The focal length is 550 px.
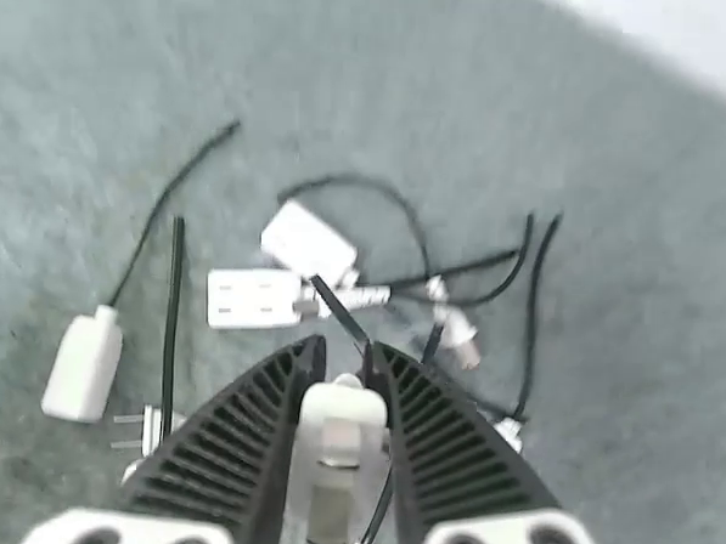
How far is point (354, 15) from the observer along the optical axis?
1.162 ft

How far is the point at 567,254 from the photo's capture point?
33.9 centimetres

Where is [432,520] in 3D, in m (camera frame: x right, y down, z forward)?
(0.010, 0.036, 0.081)

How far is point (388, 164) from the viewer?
33.9 cm

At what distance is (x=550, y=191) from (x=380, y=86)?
0.127 meters

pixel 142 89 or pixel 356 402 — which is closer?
pixel 356 402

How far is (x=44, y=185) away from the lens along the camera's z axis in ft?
1.052

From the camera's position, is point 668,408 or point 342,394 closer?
point 342,394

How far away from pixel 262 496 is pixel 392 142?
28.4 centimetres

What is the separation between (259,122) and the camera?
0.337 metres

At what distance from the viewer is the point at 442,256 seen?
1.089 ft

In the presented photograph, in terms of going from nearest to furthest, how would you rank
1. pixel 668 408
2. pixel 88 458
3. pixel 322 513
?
pixel 322 513 < pixel 88 458 < pixel 668 408

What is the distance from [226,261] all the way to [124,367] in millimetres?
79

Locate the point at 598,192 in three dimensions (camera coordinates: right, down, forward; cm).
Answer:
(15.2, -5.1, 34.8)

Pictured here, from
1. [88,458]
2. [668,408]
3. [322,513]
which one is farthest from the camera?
[668,408]

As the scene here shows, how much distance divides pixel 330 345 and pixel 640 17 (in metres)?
0.289

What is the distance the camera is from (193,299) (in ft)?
1.033

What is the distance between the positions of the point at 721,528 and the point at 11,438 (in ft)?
1.315

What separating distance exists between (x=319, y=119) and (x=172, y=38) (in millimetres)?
103

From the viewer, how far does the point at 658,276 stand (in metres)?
0.342

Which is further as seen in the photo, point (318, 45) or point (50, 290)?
point (318, 45)

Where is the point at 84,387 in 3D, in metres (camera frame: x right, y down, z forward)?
(-0.136, 0.057, 0.275)

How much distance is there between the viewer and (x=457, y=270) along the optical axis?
0.328m
